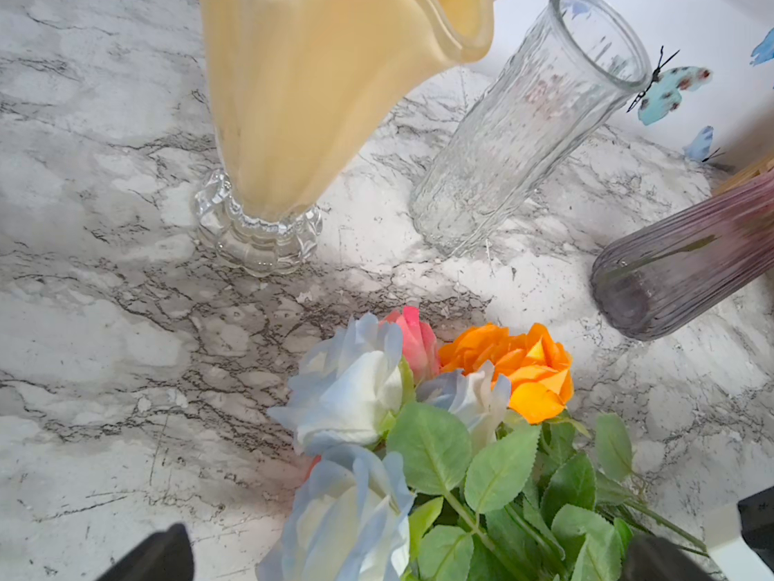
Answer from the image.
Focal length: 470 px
- Calling sorted(objects, key=lambda o: o.y) on pixel coordinates with y pointing down, which is last, the orange rose at x=530, y=358 or the pale blue-white rose at x=331, y=571?
Options: the pale blue-white rose | the orange rose
- the pale blue-white rose
- When passing the pale-blue-white rose at x=470, y=395 over to the pale blue-white rose at x=331, y=571, does the object travel leftward in the photo?
Options: no | yes
- yes
- Which way, left or right in the camera view, would the purple vase at x=672, y=269 need to slide to close the horizontal gap with the pale-blue-white rose at x=470, y=395?
Options: right | left
- left
- If the orange rose at x=530, y=358 were nudged slightly to the right in the image, would the gap between it and the pale blue-white rose at x=331, y=571 in the photo shrink?
Options: yes | no
- no
- With zero at the image's left edge, would a horizontal ruler reading at the orange rose at x=530, y=358 exceed one at the purple vase at x=672, y=269?
Options: no | yes
- no
- If you crop this photo from the top edge downward, is the orange rose at x=530, y=358 the last of the two to be cut away, compared with the pale blue-white rose at x=331, y=571?
Options: yes | no
- no
